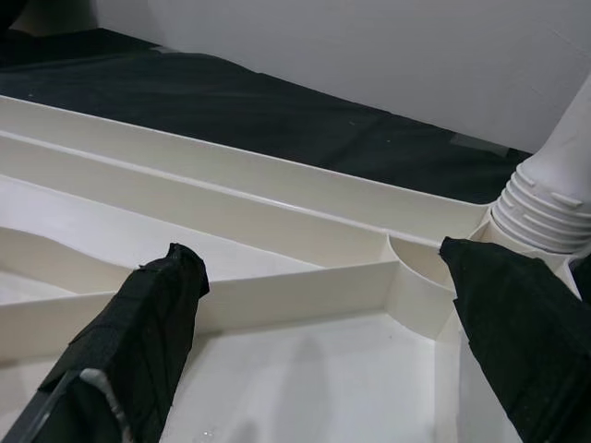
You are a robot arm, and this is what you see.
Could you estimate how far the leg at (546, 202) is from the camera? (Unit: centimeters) 19.4 cm
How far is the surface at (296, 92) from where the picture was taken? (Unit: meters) 0.588 m
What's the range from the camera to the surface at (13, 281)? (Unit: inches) 7.4 in
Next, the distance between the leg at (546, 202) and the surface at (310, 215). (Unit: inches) 5.0 in
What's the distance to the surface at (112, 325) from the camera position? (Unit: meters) 0.063 m
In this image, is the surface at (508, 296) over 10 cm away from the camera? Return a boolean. false
